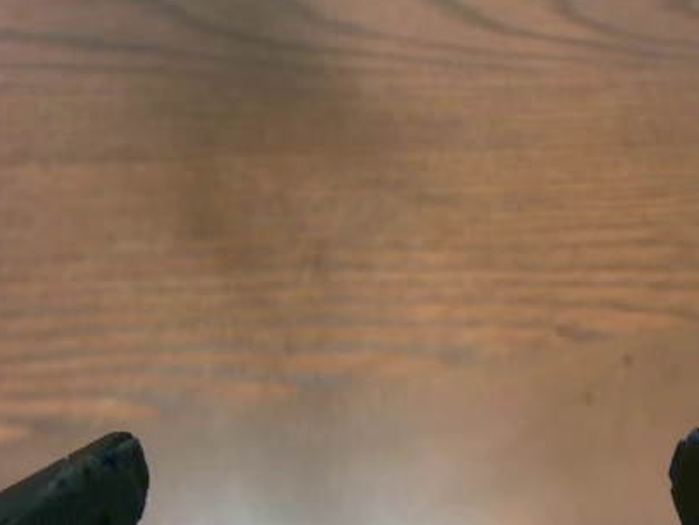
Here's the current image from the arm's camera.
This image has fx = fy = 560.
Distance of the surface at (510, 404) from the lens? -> 33.9 cm
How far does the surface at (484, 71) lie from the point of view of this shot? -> 38.0 cm
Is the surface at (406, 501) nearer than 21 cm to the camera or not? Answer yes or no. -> no
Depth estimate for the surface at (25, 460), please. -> 30.1 cm
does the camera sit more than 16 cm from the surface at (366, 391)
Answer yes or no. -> yes
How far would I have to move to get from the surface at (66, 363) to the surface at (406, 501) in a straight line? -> 20.0 cm
